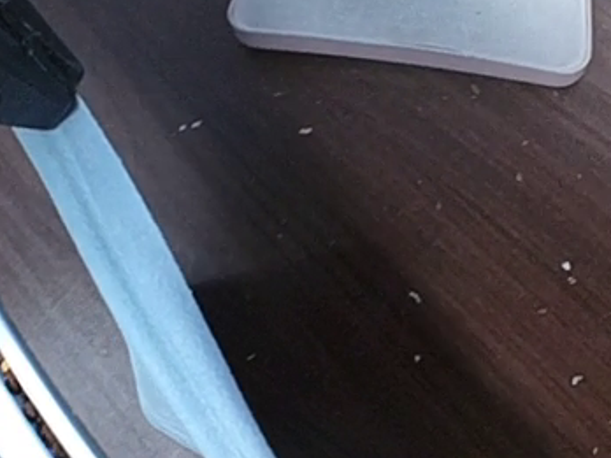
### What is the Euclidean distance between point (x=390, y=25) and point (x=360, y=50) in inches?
0.9 inches

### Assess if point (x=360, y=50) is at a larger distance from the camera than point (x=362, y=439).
yes

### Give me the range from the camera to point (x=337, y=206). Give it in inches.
9.5 inches

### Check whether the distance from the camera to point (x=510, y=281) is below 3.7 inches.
no

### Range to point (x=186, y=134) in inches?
10.4 inches

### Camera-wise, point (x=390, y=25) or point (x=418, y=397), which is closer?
point (x=418, y=397)

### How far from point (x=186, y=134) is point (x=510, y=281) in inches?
6.0 inches

